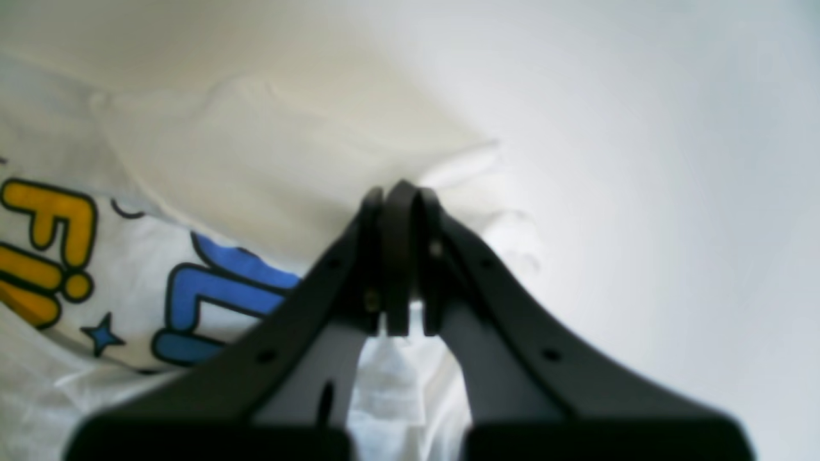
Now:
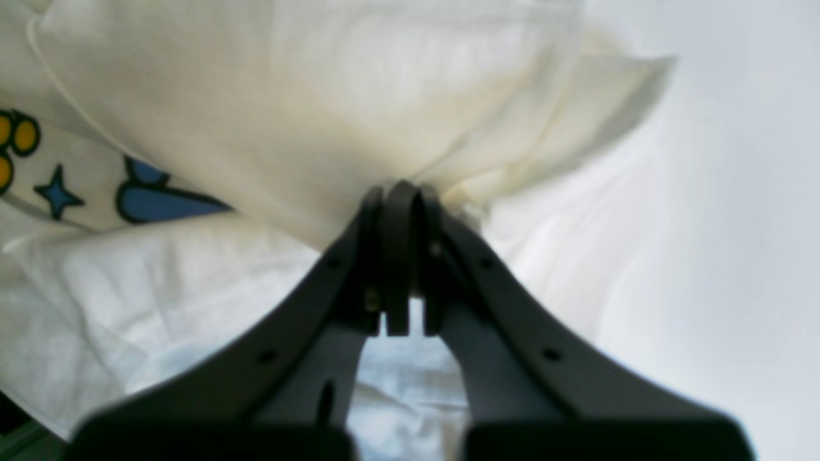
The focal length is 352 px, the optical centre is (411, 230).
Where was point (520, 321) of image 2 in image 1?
on the gripper
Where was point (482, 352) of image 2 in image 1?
on the gripper
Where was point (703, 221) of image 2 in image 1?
hidden
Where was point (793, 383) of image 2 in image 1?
out of view
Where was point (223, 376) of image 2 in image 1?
on the gripper
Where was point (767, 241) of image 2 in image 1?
hidden
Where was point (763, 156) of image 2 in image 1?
hidden
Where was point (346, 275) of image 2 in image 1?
on the gripper
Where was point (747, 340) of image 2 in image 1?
out of view
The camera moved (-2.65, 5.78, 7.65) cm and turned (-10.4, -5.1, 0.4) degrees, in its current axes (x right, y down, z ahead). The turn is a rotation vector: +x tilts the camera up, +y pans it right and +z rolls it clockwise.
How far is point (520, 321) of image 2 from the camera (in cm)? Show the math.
Same point in image 1: it moves with the camera, so can't triangulate
Depth ~ 6.5 cm
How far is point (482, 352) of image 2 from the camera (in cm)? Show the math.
Same point in image 1: it moves with the camera, so can't triangulate
Depth ~ 7.3 cm
